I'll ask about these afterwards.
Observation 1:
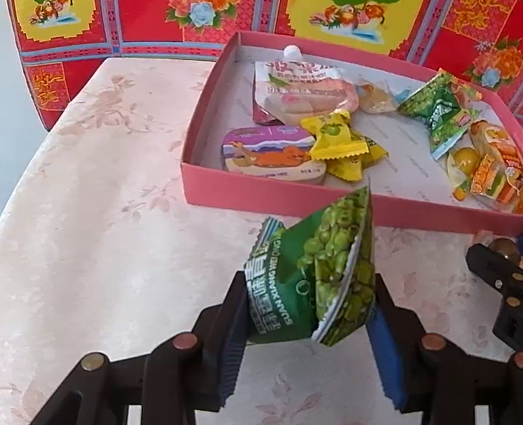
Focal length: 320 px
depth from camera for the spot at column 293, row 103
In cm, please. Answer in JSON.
{"result_cm": 19.5}

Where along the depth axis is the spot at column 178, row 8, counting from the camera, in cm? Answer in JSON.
{"result_cm": 23.0}

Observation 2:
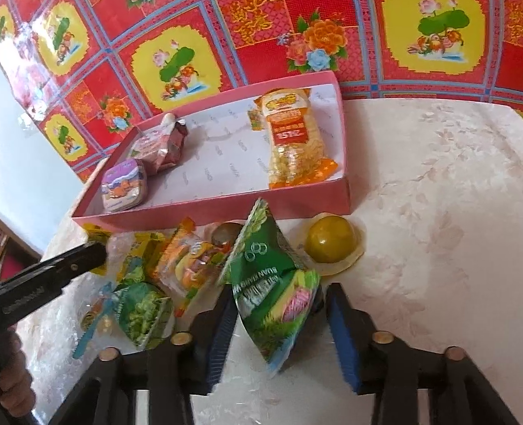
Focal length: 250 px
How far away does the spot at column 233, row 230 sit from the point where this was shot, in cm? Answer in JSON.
{"result_cm": 15.3}

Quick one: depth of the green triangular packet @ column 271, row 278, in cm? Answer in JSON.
{"result_cm": 10.3}

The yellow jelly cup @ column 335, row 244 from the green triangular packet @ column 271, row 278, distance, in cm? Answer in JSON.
{"result_cm": 4.2}

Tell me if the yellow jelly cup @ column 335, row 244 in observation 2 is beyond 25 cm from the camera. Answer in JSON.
{"result": false}

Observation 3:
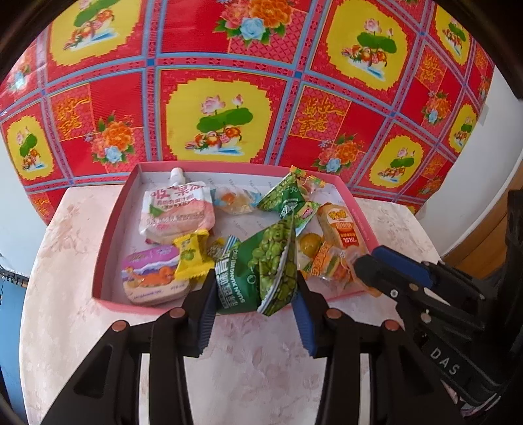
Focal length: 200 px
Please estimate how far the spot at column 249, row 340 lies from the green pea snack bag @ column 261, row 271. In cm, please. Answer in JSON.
{"result_cm": 8.7}

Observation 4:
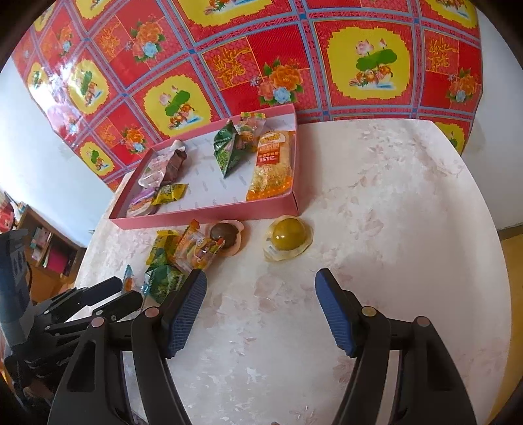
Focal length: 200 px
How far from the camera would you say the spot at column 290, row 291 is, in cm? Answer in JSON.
{"result_cm": 14.4}

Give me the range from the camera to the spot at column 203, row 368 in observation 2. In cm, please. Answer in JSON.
{"result_cm": 6.6}

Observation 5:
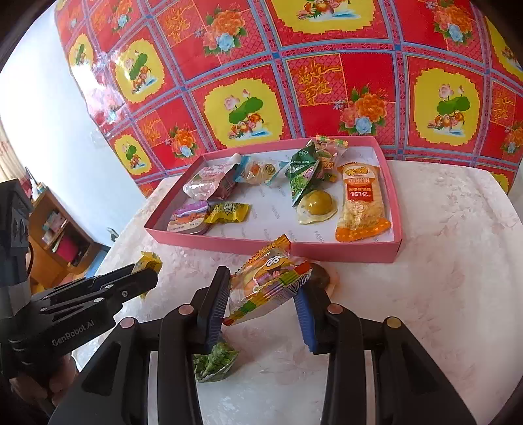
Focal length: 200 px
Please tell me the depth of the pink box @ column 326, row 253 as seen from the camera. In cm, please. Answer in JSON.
{"result_cm": 15.0}

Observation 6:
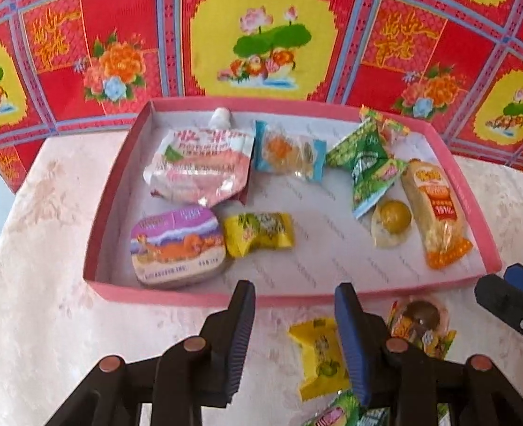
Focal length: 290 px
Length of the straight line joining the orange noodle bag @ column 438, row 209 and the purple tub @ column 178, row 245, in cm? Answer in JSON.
{"result_cm": 18.9}

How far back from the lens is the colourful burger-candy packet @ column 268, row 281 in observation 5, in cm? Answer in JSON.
{"result_cm": 9.6}

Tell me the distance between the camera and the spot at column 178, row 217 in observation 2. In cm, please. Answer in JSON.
{"result_cm": 17.7}

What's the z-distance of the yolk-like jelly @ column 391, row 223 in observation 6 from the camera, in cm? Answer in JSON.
{"result_cm": 19.1}

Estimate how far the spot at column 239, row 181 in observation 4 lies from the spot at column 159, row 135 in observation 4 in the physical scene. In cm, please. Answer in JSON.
{"result_cm": 21.1}

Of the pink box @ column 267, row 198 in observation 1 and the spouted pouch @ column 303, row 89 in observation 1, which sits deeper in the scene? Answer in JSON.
{"result": "spouted pouch"}

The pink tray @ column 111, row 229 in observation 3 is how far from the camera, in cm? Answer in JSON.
{"result_cm": 15.1}

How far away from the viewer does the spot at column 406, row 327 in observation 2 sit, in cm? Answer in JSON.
{"result_cm": 9.7}

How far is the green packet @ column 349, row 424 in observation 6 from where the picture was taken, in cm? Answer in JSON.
{"result_cm": 10.6}

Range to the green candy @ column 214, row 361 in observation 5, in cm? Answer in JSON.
{"result_cm": 10.1}

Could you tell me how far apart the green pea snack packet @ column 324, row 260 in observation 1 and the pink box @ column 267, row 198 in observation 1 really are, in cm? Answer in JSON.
{"result_cm": 7.5}

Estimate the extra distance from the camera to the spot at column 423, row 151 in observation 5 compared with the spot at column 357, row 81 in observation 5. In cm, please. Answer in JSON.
{"result_cm": 2.8}

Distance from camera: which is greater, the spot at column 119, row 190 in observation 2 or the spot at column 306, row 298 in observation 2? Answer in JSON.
{"result": "spot at column 119, row 190 in observation 2"}

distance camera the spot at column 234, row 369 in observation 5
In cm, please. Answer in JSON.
{"result_cm": 11.9}

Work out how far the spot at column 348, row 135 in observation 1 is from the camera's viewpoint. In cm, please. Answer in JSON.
{"result_cm": 17.1}

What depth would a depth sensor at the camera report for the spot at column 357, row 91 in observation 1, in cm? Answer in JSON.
{"result_cm": 21.8}

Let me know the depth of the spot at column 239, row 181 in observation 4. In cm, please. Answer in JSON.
{"result_cm": 22.8}

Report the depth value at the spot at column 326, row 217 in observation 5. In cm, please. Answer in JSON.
{"result_cm": 18.9}

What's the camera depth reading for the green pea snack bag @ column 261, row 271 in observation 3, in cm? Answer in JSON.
{"result_cm": 9.4}

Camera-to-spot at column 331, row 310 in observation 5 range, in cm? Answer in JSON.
{"result_cm": 7.4}

